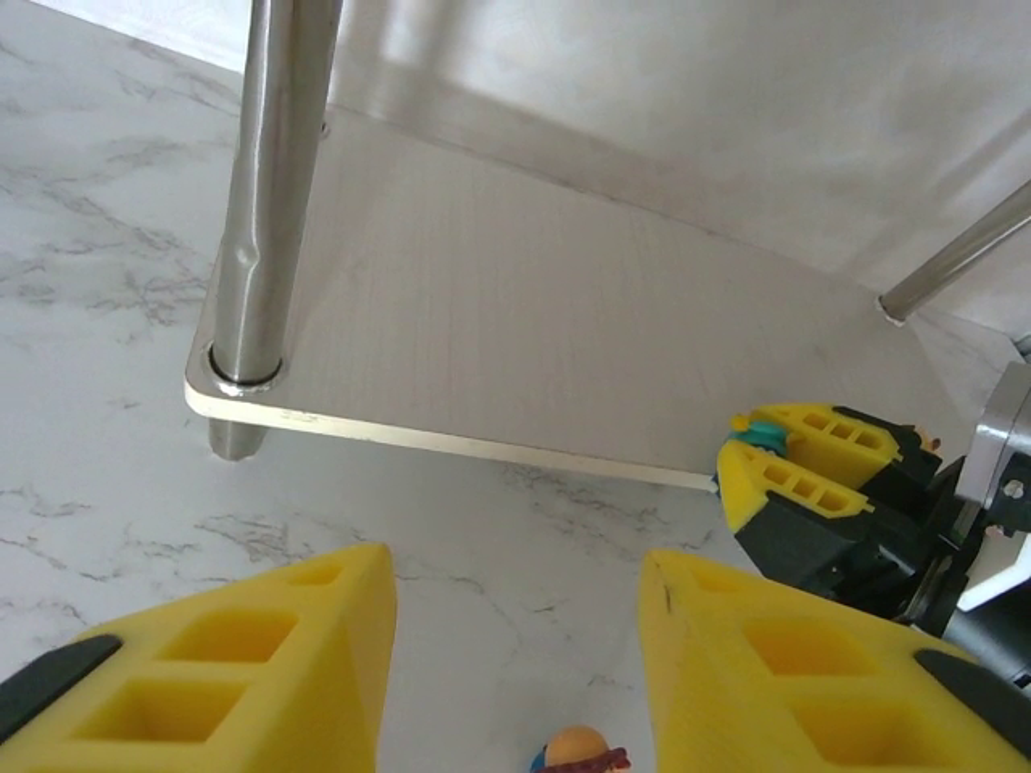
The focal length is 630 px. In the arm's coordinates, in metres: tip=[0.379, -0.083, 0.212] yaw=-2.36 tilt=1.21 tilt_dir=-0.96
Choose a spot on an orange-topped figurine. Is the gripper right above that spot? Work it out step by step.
Orange-topped figurine: pixel (577, 749)
Spot straight below the gripper: (305, 750)
Error right in the image ≈ 0.100 m
Error up in the image ≈ 0.003 m
Image right, in the arm's axes = (cos(yaw), sin(yaw)) = (cos(-2.36), sin(-2.36)) = (-0.710, -0.704)
Image up, in the arm's axes = (-sin(yaw), cos(yaw)) = (0.704, -0.710)
Move = error right · image right + error up · image up = 0.100 · (-0.710, -0.704) + 0.003 · (0.704, -0.710) = (-0.069, -0.073) m
Target = tip + move = (0.379, -0.083) + (-0.069, -0.073) = (0.310, -0.156) m
Distance to move = √((-0.069)² + (-0.073)²) = 0.100 m
Lined up (within 0.02 m)? 0.100 ≥ 0.02, so no
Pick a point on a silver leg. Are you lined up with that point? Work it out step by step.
Silver leg: pixel (292, 44)
Spot straight below the gripper: (305, 750)
Error right in the image ≈ -0.059 m
Error up in the image ≈ 0.112 m
Image right, in the arm's axes = (cos(yaw), sin(yaw)) = (cos(-2.36), sin(-2.36)) = (-0.710, -0.704)
Image up, in the arm's axes = (-sin(yaw), cos(yaw)) = (0.704, -0.710)
Move = error right · image right + error up · image up = -0.059 · (-0.710, -0.704) + 0.112 · (0.704, -0.710) = (0.121, -0.038) m
Target = tip + move = (0.379, -0.083) + (0.121, -0.038) = (0.500, -0.121) m
Distance to move = √(0.121² + (-0.038)²) = 0.127 m
Lined up (within 0.02 m)? 0.127 ≥ 0.02, so no
